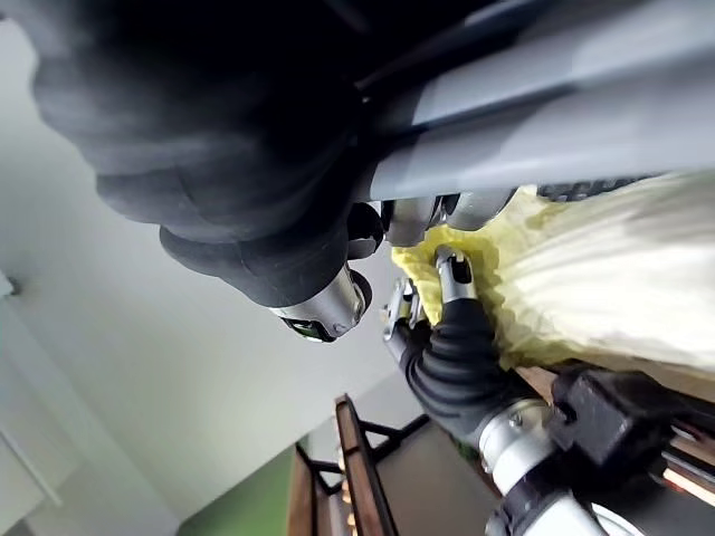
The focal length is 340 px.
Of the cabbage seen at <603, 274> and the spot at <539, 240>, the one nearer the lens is the cabbage seen at <603, 274>.
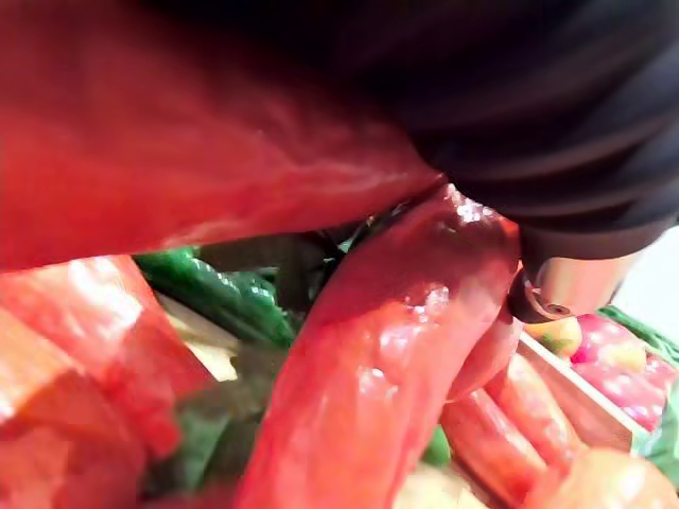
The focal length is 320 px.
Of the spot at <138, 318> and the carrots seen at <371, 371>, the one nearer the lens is the carrots seen at <371, 371>.
